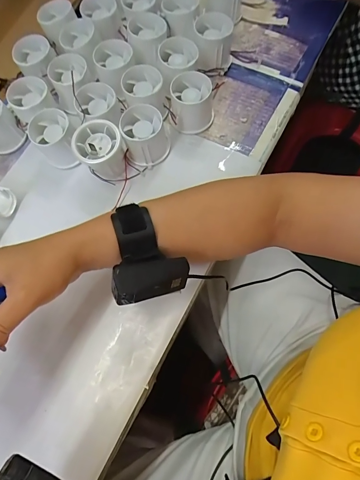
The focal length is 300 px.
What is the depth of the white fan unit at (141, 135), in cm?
37.3
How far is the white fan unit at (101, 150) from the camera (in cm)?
36.7
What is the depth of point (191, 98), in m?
0.364
